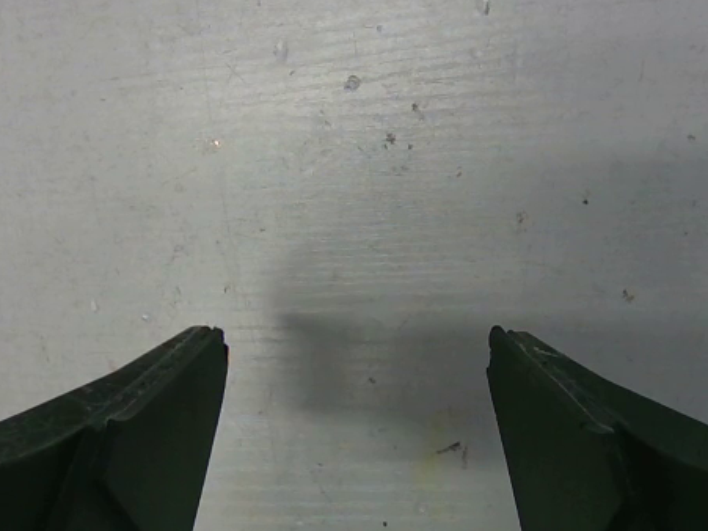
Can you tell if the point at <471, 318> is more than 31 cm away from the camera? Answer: nope
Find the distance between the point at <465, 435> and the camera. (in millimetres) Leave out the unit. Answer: 167
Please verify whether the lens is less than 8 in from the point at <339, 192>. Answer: yep
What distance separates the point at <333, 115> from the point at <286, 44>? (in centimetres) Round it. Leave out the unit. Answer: 2
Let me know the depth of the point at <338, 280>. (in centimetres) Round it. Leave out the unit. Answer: 17
